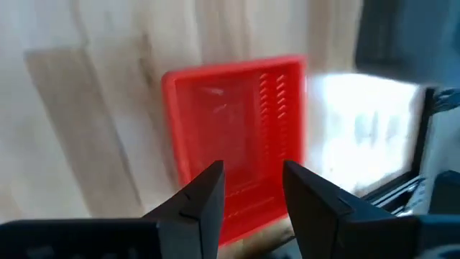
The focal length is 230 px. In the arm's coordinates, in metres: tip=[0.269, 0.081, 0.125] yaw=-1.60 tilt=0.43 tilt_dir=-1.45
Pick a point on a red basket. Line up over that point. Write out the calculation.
Red basket: pixel (233, 101)
Where the gripper would land: (185, 112)
Offset right in the image ≈ 0.053 m
Offset up in the image ≈ 0.006 m
Image right, in the arm's axes = (cos(yaw), sin(yaw)) = (cos(-1.60), sin(-1.60)) = (-0.029, -1.000)
Image up, in the arm's axes = (-sin(yaw), cos(yaw)) = (1.000, -0.029)
Move = offset right * image right + offset up * image up = 0.053 * (-0.029, -1.000) + 0.006 * (1.000, -0.029) = (0.004, -0.053) m
Target = tip + move = (0.269, 0.081) + (0.004, -0.053) = (0.273, 0.028) m
Length of the move = sqrt(0.004^2 + (-0.053)^2) = 0.053 m
Lined up before moving (within 0.02 m)? 0.053 >= 0.02, so no
